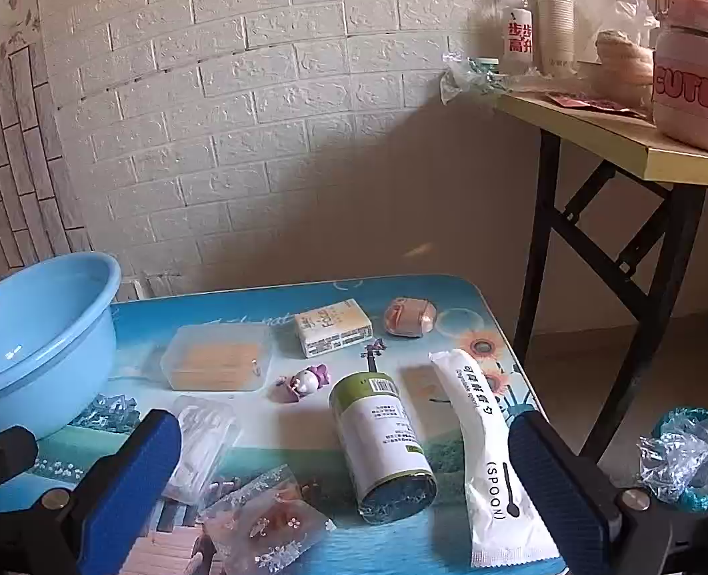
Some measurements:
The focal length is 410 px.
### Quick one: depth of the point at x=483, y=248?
91.2 cm.

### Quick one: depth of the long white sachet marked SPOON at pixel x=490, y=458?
22.5 cm.

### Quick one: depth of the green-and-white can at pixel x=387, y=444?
21.3 cm.

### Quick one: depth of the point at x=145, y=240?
88.6 cm.

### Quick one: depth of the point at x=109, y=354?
33.0 cm.

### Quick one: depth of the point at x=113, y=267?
34.1 cm.

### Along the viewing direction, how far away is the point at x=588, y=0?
60.1 cm.

